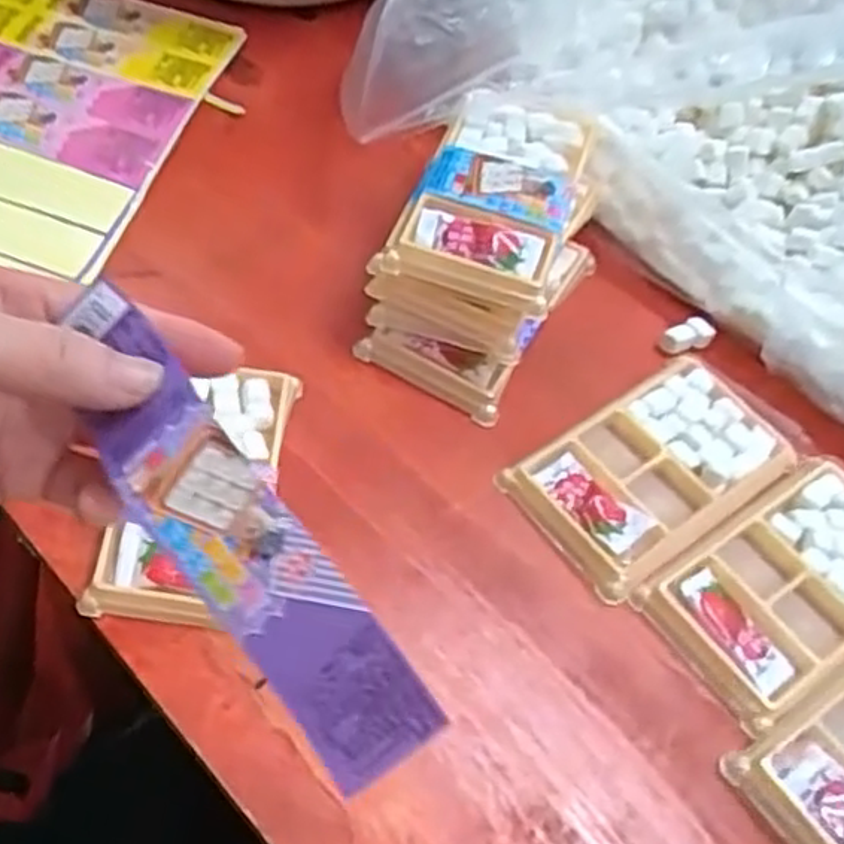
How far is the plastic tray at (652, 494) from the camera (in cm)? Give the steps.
Opposite edges: (557, 551), (748, 396)
Real size ≈ 11.7 cm
Size in the image = √((748 - 557)² + (551 - 396)²) = 246 px
Focal length ≈ 900 px
Depth = focal length × real size / size in the image = 900 × 11.7 / 246 = 42.8 cm
